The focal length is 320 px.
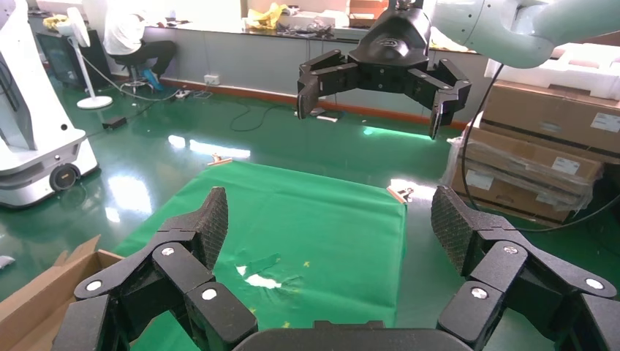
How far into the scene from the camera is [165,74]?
12.858 feet

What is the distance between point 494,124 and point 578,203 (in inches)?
23.98

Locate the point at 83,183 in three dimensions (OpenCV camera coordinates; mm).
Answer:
(-1530, 26, 2125)

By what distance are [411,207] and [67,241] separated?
197.8 cm

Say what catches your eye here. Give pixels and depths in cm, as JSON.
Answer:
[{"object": "box", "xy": [44, 292], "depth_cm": 52.7}]

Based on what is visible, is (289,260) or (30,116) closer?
(289,260)

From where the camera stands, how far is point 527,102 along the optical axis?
160.1 cm

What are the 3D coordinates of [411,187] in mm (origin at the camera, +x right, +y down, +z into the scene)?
(700, 57, 2203)

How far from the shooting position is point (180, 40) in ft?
11.765

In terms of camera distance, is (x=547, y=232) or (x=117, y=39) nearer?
(x=547, y=232)

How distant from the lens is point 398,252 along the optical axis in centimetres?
68.6

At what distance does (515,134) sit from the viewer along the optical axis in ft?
5.563

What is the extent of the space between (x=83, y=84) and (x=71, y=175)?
2145 mm

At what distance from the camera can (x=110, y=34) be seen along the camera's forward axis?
10.784 feet

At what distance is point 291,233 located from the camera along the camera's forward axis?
28.41 inches

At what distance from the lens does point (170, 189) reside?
2.121 meters

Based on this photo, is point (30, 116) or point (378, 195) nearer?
point (378, 195)

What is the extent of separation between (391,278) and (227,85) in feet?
11.371
